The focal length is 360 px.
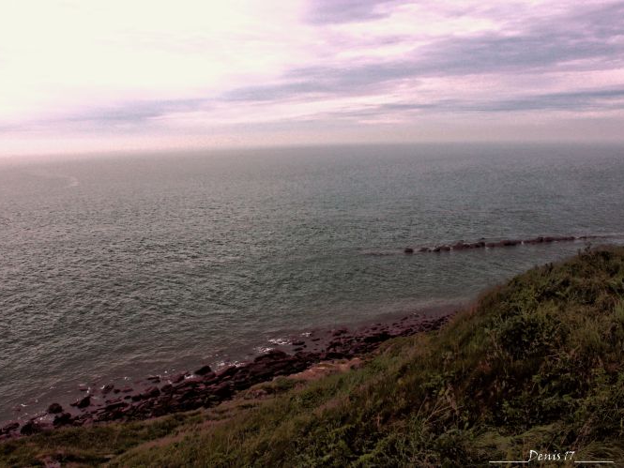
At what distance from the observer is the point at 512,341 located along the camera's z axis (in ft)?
39.7

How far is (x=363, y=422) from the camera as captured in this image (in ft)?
35.5

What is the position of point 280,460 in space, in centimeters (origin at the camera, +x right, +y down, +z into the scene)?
(-103, 723, 1151)

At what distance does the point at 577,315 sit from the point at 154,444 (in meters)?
20.8

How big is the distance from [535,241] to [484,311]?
62.5 metres

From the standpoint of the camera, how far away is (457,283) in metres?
53.6

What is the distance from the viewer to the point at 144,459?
16933 millimetres

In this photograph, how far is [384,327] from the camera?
43088 millimetres

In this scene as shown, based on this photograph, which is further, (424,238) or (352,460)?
(424,238)

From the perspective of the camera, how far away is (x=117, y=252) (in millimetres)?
65108

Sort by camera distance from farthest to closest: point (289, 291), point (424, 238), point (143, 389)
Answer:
point (424, 238)
point (289, 291)
point (143, 389)

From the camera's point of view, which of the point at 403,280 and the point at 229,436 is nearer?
the point at 229,436

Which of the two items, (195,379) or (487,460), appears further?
(195,379)

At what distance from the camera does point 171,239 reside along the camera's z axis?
7397 cm

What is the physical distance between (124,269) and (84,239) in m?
23.8

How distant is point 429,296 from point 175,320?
110 feet

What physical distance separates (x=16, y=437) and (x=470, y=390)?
1230 inches

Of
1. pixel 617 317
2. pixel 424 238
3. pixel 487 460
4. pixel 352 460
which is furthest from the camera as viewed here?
pixel 424 238

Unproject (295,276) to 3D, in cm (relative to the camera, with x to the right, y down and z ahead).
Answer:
(-267, 655, 5555)

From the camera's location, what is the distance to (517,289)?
60.8 ft

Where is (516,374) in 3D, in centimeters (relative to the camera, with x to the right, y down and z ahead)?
(573, 397, 1045)

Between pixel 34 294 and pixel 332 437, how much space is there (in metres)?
53.8

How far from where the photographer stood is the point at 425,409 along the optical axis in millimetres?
10268
